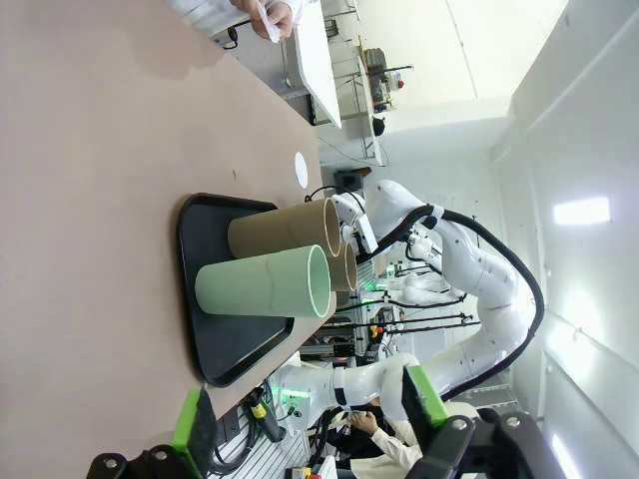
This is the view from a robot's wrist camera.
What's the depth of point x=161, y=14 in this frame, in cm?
39.1 centimetres
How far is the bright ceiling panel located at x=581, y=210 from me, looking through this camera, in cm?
250.1 centimetres
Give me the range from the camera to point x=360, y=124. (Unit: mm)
4359 millimetres
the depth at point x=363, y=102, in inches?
173.6 inches
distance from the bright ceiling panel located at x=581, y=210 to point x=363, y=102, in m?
2.961 metres
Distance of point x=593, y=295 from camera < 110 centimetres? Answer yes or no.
no
